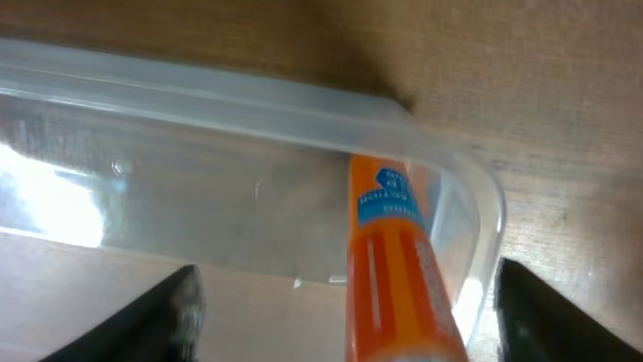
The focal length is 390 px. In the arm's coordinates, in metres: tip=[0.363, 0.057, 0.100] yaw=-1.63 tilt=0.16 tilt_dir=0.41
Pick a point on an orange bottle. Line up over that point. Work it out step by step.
Orange bottle: at (402, 330)
Spot straight below the gripper: (350, 152)
Offset right in the picture ≈ 0.015 m
Offset up in the picture ≈ 0.001 m
Picture right, in the arm's axes = (cos(yaw), sin(yaw)) = (cos(-1.63), sin(-1.63)) = (-0.059, -0.998)
Picture up, in the arm's axes = (-sin(yaw), cos(yaw)) = (0.998, -0.059)
Move = offset right × picture right + offset up × picture up = 0.015 × (-0.059, -0.998) + 0.001 × (0.998, -0.059) = (0.000, -0.015) m
Goal = tip + move = (0.363, 0.057) + (0.000, -0.015) = (0.363, 0.042) m
Length of the move = √(0.000² + (-0.015)²) = 0.015 m
Lined up before the move (within 0.02 m)? 0.015 < 0.02, so yes
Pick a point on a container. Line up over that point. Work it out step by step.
Container: at (142, 167)
Spot straight below the gripper: (350, 152)
Offset right in the picture ≈ -0.113 m
Offset up in the picture ≈ -0.012 m
Picture right, in the arm's axes = (cos(yaw), sin(yaw)) = (cos(-1.63), sin(-1.63)) = (-0.059, -0.998)
Picture up, in the arm's axes = (-sin(yaw), cos(yaw)) = (0.998, -0.059)
Move = offset right × picture right + offset up × picture up = -0.113 × (-0.059, -0.998) + (-0.012) × (0.998, -0.059) = (-0.005, 0.113) m
Goal = tip + move = (0.363, 0.057) + (-0.005, 0.113) = (0.358, 0.170) m
Length of the move = √((-0.005)² + 0.113²) = 0.113 m
Lined up before the move (within 0.02 m)? 0.113 ≥ 0.02, so no
